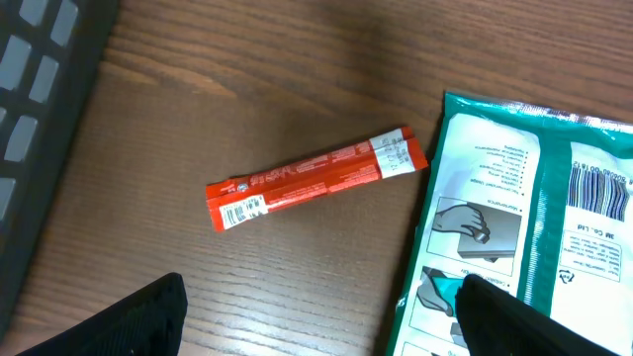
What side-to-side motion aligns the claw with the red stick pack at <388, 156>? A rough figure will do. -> right by 5 cm
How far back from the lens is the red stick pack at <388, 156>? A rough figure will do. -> 23 cm
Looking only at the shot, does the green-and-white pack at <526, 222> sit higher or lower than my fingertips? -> higher
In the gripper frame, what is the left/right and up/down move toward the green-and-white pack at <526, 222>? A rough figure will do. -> right by 13 cm; down by 4 cm
